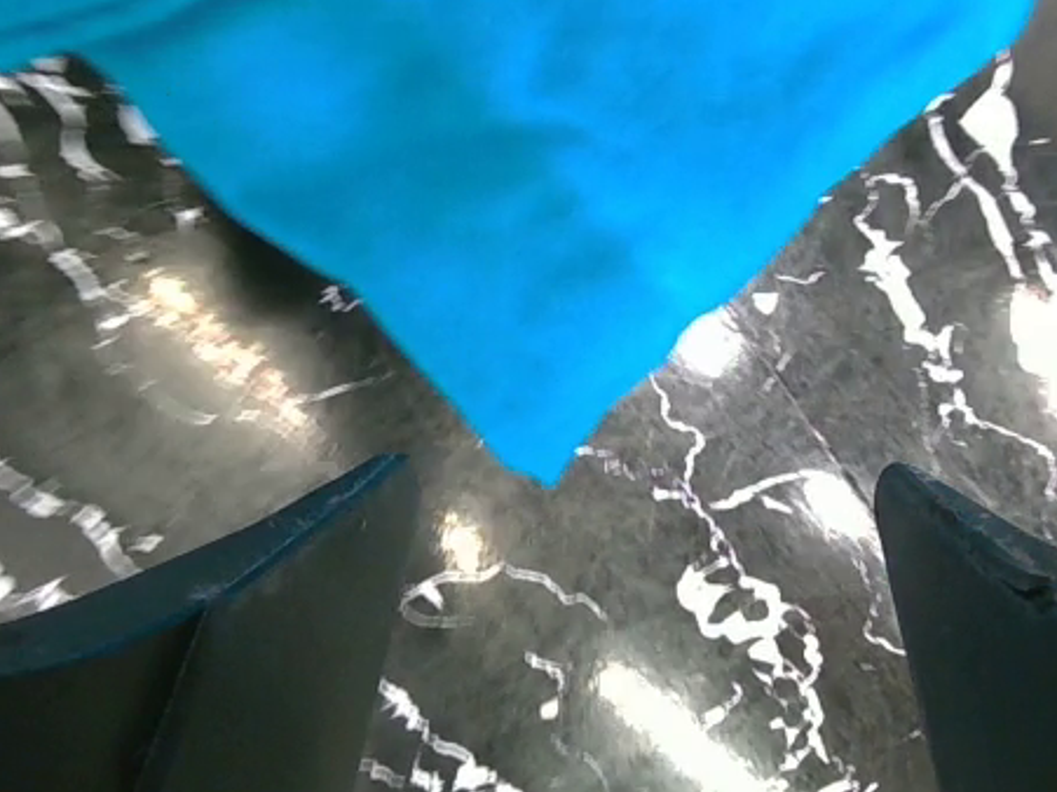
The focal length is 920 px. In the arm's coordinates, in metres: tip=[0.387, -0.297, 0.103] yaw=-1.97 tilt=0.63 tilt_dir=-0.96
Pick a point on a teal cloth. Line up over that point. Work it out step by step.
Teal cloth: at (530, 64)
Going straight down, the gripper lands at: (561, 382)
Error right in the picture ~ -0.002 m
Error up in the picture ~ 0.063 m
Picture right, in the arm's axes = (cos(yaw), sin(yaw)) = (cos(-1.97), sin(-1.97)) = (-0.389, -0.921)
Picture up, in the arm's axes = (-sin(yaw), cos(yaw)) = (0.921, -0.389)
Move = error right * picture right + error up * picture up = -0.002 * (-0.389, -0.921) + 0.063 * (0.921, -0.389) = (0.059, -0.023) m
Target = tip + move = (0.387, -0.297) + (0.059, -0.023) = (0.446, -0.320) m
Distance to move = sqrt(0.059**2 + (-0.023)**2) = 0.063 m
Lined up before the move (within 0.02 m)? 0.063 >= 0.02, so no
